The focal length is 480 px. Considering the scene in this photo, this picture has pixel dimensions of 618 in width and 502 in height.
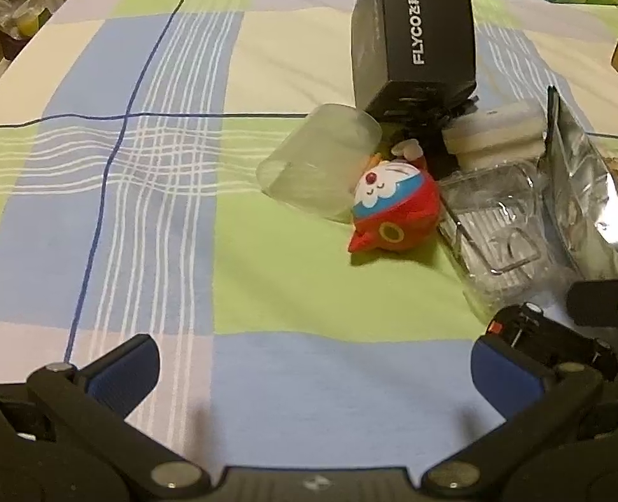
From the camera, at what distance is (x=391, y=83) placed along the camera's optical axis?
207mm

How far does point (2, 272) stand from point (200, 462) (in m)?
0.160

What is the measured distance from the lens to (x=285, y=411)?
0.194 metres

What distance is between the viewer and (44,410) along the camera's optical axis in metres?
0.079

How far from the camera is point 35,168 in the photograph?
0.937 feet

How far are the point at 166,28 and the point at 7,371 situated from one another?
1.106 ft

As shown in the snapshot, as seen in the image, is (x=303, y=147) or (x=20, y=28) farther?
(x=20, y=28)

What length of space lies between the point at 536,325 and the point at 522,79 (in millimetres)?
263

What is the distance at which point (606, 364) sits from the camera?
0.178 meters

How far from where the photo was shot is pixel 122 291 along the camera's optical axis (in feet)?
0.755

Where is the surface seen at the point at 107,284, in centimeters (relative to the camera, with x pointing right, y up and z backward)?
(-10.5, -1.8, -23.3)

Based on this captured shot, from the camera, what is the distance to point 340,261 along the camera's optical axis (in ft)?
0.808

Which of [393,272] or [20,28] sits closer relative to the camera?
[393,272]

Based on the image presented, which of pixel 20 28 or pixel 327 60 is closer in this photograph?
pixel 327 60

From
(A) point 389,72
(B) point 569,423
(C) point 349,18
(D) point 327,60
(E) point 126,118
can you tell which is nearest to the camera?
(B) point 569,423

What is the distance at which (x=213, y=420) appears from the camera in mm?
191

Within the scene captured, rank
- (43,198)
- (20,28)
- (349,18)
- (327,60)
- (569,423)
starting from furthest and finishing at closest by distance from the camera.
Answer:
(20,28) > (349,18) > (327,60) > (43,198) > (569,423)

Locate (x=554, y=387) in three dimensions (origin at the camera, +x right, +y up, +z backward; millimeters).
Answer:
(49, -28, -84)

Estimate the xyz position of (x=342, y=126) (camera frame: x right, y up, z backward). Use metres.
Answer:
(0.021, 0.076, -0.284)

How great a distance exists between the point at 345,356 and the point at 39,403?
0.150 metres

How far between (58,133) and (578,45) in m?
0.504

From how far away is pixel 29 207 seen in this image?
26.4 centimetres

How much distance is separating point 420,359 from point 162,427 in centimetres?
11.9
